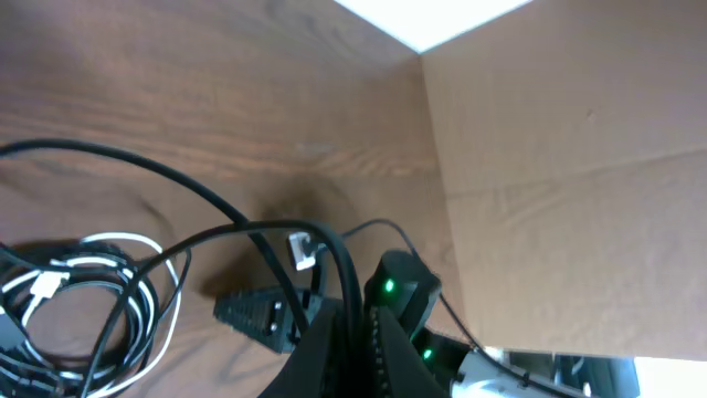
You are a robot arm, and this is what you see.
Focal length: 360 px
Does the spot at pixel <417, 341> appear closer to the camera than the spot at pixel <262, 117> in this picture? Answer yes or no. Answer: Yes
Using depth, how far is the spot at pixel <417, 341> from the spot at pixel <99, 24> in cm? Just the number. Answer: 46.3
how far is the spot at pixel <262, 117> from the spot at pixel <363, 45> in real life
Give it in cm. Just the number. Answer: 36.2
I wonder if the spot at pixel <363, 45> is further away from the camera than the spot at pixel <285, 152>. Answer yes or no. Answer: Yes
